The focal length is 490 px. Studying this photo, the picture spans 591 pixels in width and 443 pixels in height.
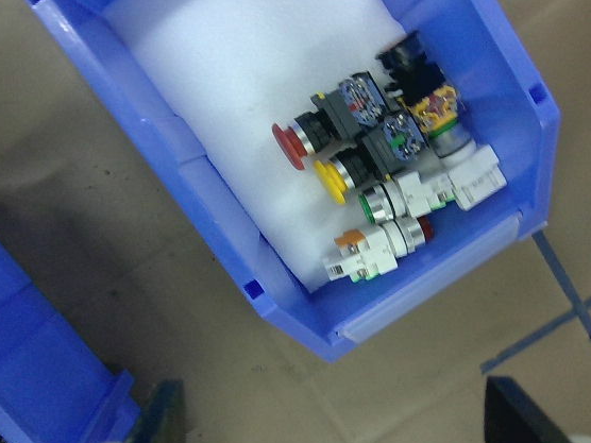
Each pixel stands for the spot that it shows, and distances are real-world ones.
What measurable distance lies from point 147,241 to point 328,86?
0.19 m

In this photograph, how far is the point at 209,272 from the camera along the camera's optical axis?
413mm

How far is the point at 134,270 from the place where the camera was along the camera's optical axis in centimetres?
40.9

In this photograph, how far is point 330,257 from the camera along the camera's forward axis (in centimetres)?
36.6

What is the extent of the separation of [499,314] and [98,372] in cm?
34.3

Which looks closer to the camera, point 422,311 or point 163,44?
point 163,44

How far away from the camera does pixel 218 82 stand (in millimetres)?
359

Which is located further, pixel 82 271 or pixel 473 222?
pixel 82 271

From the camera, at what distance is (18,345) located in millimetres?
340

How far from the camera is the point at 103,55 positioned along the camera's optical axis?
0.27m

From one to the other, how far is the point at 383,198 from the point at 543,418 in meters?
0.24

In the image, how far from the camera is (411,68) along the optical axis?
332mm

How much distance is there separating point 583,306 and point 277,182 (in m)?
0.29

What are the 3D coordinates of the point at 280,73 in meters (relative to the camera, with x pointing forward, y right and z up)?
(0.359, -0.011, 0.109)

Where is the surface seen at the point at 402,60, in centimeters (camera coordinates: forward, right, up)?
(33.1, 7.2, 11.0)

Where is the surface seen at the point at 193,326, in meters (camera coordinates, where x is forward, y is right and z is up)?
(0.421, -0.087, -0.090)

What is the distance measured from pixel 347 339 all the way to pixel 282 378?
108mm

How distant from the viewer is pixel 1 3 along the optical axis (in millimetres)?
361

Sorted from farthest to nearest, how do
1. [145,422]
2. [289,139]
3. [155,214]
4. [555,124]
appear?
1. [155,214]
2. [289,139]
3. [555,124]
4. [145,422]

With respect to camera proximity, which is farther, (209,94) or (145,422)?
(209,94)

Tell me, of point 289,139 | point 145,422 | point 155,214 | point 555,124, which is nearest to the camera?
point 145,422

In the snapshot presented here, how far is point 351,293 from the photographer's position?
0.37 metres

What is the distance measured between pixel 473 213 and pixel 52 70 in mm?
333
